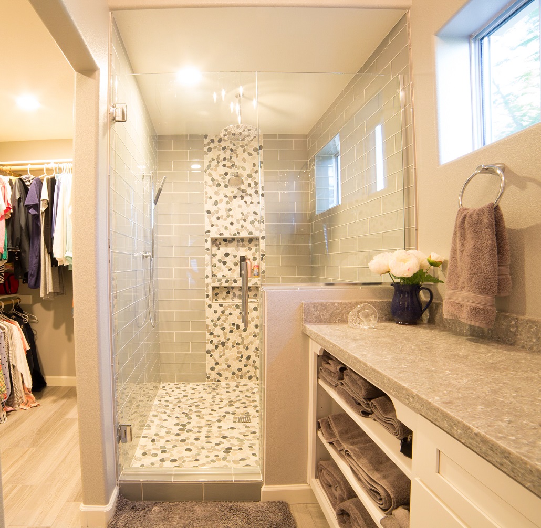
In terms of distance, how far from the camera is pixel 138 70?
221 centimetres

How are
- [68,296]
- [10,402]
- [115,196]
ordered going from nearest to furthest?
[115,196] → [10,402] → [68,296]

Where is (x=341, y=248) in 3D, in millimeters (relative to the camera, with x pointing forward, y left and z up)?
(1813, -395, 86)

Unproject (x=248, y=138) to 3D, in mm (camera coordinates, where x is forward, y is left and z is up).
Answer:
(1857, 124, 715)

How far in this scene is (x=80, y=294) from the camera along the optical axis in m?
1.50

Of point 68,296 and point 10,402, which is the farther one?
point 68,296

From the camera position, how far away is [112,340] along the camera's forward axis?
1.65m

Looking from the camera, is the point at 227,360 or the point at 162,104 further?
the point at 227,360

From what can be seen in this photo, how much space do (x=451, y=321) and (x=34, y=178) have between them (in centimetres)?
328

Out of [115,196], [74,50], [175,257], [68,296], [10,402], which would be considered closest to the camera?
[74,50]

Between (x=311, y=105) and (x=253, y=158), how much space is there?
0.45 m

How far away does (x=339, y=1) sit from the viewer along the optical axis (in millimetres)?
1692

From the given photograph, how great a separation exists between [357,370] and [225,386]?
1.57m

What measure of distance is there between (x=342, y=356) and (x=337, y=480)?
652mm

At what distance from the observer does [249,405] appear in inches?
93.4

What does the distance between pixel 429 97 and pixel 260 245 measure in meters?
1.10

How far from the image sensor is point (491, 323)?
1.09m

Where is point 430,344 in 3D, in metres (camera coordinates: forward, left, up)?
(1.13, -0.55, -0.28)

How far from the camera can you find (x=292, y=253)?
176 centimetres

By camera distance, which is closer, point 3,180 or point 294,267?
point 294,267

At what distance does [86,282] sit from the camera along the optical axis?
1.49m

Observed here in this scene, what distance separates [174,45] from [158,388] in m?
2.18

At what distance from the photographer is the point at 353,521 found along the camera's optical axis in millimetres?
1146
